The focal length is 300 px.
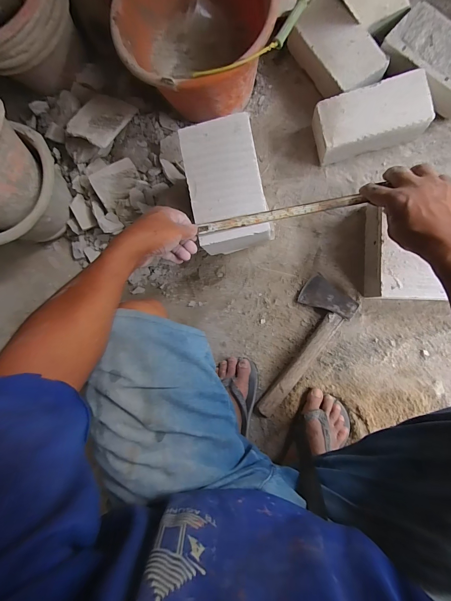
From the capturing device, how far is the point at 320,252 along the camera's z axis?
64.8 cm

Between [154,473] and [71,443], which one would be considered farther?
[154,473]

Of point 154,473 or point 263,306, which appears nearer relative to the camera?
point 154,473

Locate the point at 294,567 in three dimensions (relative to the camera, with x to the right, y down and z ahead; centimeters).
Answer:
(5.3, 20.7, 23.1)

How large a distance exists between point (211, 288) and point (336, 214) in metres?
0.317

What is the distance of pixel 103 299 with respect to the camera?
0.330 m

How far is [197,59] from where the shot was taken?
62.7 cm

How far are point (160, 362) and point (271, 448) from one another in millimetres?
372

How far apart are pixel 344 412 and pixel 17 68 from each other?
955 mm

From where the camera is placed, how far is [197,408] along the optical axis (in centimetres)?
38.8

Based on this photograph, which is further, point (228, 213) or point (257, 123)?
point (257, 123)

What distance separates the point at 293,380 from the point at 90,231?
0.585m

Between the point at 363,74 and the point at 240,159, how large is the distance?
327 millimetres

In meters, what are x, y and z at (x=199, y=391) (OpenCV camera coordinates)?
(-0.035, 0.120, 0.394)

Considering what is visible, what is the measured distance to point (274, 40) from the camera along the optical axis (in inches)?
18.49

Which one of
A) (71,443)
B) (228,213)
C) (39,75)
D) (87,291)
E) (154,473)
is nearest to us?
(71,443)

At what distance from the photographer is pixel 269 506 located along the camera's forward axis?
0.324m

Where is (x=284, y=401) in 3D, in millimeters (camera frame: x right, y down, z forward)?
(123, 211, 623)

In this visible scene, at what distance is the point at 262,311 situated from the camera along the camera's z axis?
666mm

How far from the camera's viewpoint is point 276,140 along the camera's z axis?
2.186ft

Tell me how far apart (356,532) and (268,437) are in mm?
350

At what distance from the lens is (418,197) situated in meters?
0.374

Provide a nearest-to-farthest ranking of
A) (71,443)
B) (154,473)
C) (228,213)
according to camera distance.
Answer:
(71,443), (154,473), (228,213)
